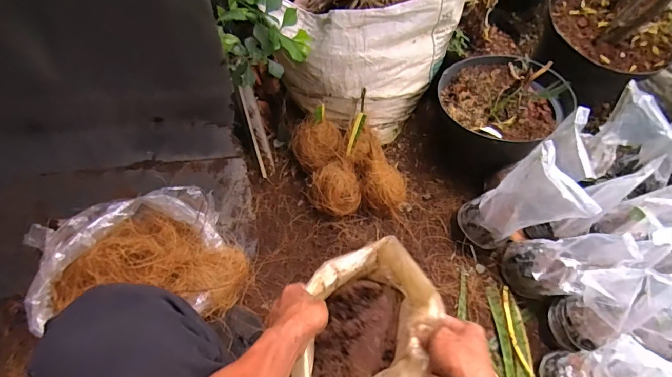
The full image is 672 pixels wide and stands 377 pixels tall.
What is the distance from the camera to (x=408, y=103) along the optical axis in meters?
0.83

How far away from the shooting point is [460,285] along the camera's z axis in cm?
71.0

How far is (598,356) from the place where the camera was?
1.811ft

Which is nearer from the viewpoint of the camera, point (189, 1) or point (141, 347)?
point (141, 347)

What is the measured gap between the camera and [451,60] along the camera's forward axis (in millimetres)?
860

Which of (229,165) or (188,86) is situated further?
(229,165)

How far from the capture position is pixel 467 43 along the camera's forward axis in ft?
2.76

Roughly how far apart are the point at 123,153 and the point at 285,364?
547mm

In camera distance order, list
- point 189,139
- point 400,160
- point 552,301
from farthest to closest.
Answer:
point 400,160 > point 189,139 > point 552,301

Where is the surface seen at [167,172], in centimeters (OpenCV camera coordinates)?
(-31.6, -3.0, 75.4)

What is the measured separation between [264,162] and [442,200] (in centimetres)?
36.1

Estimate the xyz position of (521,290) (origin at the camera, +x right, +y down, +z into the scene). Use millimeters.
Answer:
(317, 175, 687)

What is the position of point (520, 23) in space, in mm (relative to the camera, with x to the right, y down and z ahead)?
(515, -462, 1121)

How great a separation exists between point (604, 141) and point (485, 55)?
286 millimetres

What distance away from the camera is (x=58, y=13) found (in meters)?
0.59

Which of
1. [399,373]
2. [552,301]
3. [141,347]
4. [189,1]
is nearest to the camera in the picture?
[141,347]

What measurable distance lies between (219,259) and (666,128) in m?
0.73

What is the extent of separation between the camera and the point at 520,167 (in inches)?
23.81

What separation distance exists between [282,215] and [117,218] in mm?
302

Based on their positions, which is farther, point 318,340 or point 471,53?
point 471,53

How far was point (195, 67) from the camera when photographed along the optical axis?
0.64 meters

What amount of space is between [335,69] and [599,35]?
58.3 cm

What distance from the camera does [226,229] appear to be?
736 mm
